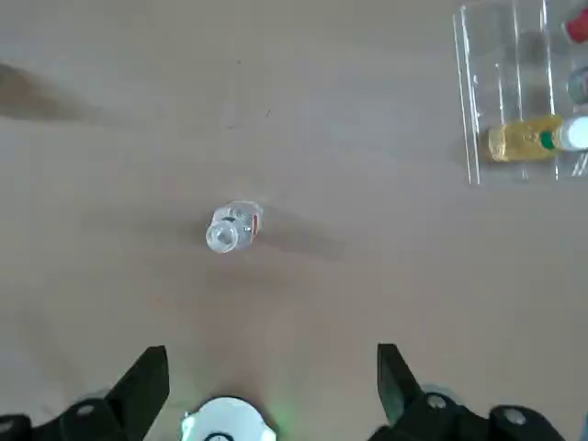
How far apart are the point at x=250, y=41 and the point at x=56, y=88 in real space, point to point? Answer in centimeters. Reply in plain English.
=> The estimated distance from the point at x=56, y=88 to the point at x=250, y=41 is 36 cm.
the camera and the point at x=429, y=112 more than 30 cm apart? (yes/no)
=> yes
Tell me how far into the scene the point at x=468, y=172 sits, measured from the camera. Answer in centimeters. Reply in plain English.
=> The point at x=468, y=172 sits 62 cm from the camera.
I need to know if the point at x=72, y=401 is closer than 200 cm to the camera. (yes/no)
=> yes
Find the distance between the point at x=429, y=112 and the point at x=72, y=401. Answer in centimeters. Reply in plain English.
=> As the crow flies, the point at x=429, y=112 to the point at x=72, y=401 is 89 cm.
How far from the camera would you say the point at x=432, y=195 is? Answer in centimeters. Reply in plain English.
=> The point at x=432, y=195 has a depth from the camera of 63 cm.
What distance separates the point at x=468, y=172 from the point at x=432, y=195? Answer in centimeters. Reply in plain English.
=> The segment joining the point at x=468, y=172 and the point at x=432, y=195 has a length of 7 cm.
From this vantage point, how far off is the point at x=359, y=187? Answer in centimeters. Reply in plain English.
=> The point at x=359, y=187 lies at roughly 63 cm from the camera.
